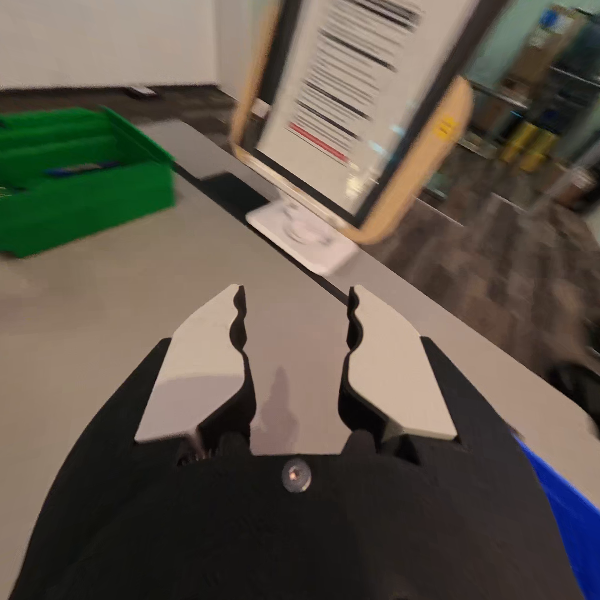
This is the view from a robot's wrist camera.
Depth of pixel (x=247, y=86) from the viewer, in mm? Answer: 429 mm from the camera.
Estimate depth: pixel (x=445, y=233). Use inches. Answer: Looks like 88.5 in.
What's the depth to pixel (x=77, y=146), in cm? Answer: It's about 49.9 cm away.
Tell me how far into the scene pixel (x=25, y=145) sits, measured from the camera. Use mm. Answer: Somewhere near 448 mm.
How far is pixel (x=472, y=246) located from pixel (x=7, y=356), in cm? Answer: Straight line: 276.2 cm.
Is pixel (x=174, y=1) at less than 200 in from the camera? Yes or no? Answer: yes
